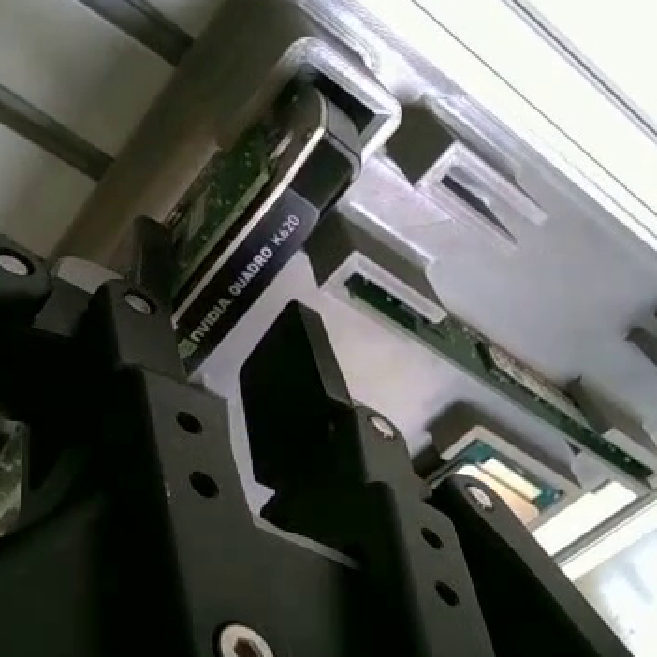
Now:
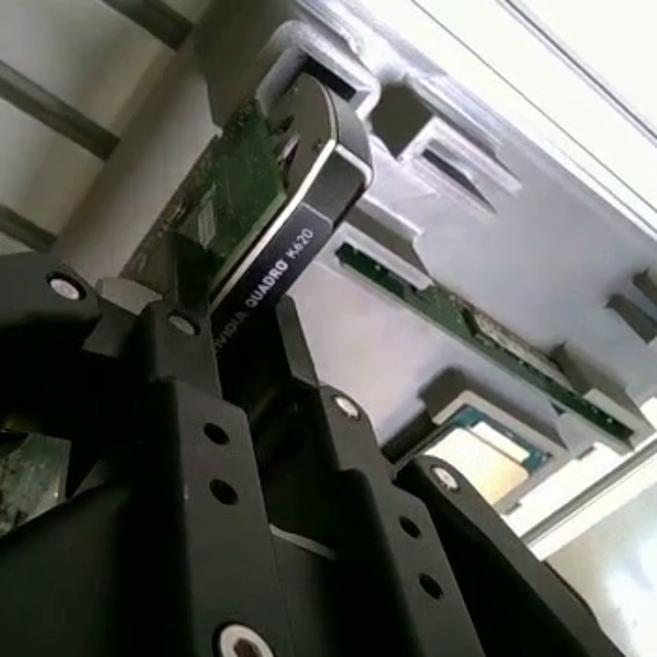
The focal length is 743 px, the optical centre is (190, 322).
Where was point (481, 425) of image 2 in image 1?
[492, 462]
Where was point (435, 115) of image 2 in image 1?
[455, 139]
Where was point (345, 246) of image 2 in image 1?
[355, 276]
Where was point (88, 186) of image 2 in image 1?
[79, 207]
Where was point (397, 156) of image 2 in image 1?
[415, 182]
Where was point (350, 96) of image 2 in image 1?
[368, 118]
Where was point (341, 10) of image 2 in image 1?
[356, 24]
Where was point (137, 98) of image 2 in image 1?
[134, 117]
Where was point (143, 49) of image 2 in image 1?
[141, 66]
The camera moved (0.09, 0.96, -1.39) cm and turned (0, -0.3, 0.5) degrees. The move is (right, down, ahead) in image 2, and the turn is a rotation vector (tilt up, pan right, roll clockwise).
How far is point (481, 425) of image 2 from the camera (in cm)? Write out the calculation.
Match in image 1: (492, 462)
Lens distortion: small
Without the rotation = (492, 462) rotated by (0, 0.3, -0.5) degrees = (498, 460)
Parallax in y = 460 - 425 = 35 px
Pixels from centre = 460 - 322 = 138 px
Depth = (focal length × move down - pixels from centre × move ahead) / parallax = (743 × 0.96 - 138 × (-1.39)) / 35 = (713.28 - (-191.82)) / 35 = 905.1 / 35 = 25.9 cm
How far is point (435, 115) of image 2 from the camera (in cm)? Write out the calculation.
Match in image 1: (455, 139)
Lens distortion: small
Without the rotation = (455, 139) rotated by (0, 0.3, -0.5) degrees = (458, 136)
Parallax in x = 458 - 435 = 23 px
Pixels from centre = 458 - 190 = 268 px
Depth = (focal length × move right - pixels from centre × move ahead) / parallax = (743 × 0.09 - 268 × (-1.39)) / 23 = (66.87 - (-372.52)) / 23 = 439.39 / 23 = 19.1 cm
